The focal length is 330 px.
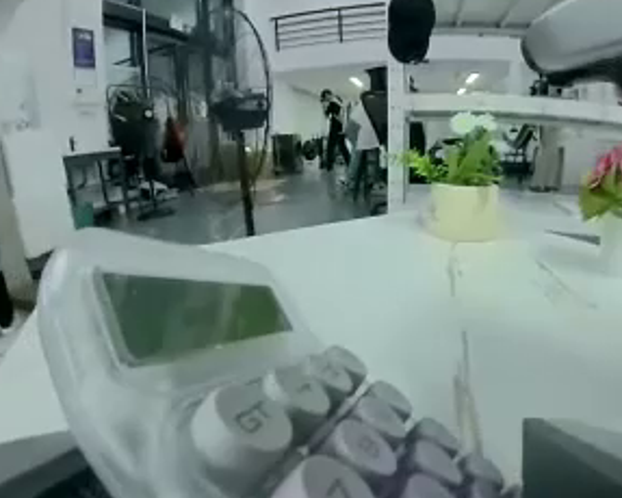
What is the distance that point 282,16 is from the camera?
652.5 cm

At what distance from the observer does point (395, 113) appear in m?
0.988

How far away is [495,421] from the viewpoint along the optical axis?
5.56 inches

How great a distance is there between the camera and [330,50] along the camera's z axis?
21.353 ft

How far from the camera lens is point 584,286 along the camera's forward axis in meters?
0.272

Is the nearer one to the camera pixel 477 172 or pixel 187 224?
pixel 477 172

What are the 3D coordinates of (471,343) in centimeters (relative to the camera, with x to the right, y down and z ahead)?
(11.5, 6.7, 21.1)

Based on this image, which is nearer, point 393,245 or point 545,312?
point 545,312

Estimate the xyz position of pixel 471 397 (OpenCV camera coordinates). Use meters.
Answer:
(0.091, 0.085, 0.161)

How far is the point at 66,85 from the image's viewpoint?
8.940 feet

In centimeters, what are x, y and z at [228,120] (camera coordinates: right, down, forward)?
(-32.5, -50.5, 124.2)

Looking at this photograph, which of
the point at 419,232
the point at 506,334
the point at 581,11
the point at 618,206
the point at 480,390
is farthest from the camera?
the point at 419,232

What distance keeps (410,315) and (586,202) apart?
26.0 centimetres

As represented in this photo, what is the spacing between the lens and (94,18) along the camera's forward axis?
2903mm

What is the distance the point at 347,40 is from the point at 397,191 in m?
6.768

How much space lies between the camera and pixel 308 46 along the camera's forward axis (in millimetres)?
6615

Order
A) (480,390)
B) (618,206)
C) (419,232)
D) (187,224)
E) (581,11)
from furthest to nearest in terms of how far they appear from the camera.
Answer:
(187,224), (419,232), (618,206), (480,390), (581,11)

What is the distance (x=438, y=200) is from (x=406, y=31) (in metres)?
0.700

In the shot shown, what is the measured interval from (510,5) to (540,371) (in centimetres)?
142.6

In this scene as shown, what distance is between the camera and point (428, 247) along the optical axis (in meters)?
0.431

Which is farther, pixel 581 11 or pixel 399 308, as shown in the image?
pixel 399 308

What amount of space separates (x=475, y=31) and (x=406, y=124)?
0.807 metres

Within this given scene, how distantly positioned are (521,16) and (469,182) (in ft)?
4.139
